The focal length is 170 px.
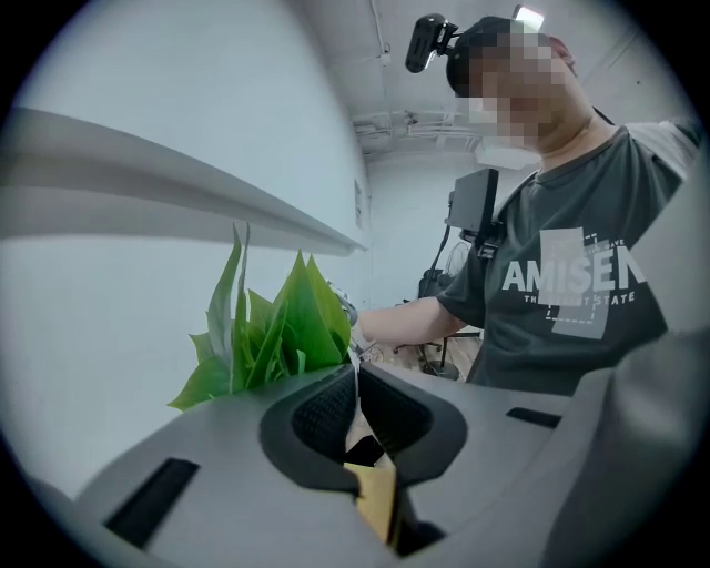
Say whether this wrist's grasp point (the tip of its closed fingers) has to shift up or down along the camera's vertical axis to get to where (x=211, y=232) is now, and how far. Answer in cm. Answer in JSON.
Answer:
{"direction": "up", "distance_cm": 22.4}

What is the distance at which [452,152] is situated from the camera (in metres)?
2.030

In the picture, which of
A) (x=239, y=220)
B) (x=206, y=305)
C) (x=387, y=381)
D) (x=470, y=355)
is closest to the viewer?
(x=387, y=381)

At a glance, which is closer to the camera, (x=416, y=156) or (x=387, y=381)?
(x=387, y=381)

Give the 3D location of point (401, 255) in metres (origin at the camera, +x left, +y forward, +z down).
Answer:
(-0.678, 2.436, -0.426)

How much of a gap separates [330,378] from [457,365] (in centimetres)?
244.6

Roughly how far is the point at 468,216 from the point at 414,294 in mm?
2391

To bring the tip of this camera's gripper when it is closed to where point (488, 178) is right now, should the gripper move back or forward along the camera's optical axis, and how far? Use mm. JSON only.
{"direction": "forward", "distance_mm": 39}

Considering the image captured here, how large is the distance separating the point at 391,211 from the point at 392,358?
2131 mm

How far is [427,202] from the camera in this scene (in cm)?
225.2

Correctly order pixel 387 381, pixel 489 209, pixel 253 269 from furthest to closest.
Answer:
pixel 253 269, pixel 489 209, pixel 387 381

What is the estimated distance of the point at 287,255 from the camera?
0.862 meters

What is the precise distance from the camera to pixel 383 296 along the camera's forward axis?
8.445 feet

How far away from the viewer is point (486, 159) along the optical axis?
5.835 ft

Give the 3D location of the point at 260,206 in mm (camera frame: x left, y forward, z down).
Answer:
(390, 592, -315)

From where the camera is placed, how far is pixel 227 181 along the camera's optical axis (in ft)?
1.192

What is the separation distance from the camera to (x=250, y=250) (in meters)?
0.609

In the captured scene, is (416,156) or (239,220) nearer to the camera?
(239,220)

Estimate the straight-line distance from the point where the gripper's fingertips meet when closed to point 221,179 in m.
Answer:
0.567

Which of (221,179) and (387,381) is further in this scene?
(221,179)

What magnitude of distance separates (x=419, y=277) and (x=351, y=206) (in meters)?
1.475

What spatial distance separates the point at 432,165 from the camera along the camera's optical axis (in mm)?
2152

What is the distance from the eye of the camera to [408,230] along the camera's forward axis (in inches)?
93.23

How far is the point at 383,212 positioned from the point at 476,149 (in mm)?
1875

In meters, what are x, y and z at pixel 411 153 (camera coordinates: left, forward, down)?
(-0.880, 2.195, -2.084)

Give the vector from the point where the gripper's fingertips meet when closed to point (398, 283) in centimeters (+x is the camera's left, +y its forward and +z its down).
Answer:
(-64.6, 238.2, -6.3)

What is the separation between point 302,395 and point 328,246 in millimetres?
1422
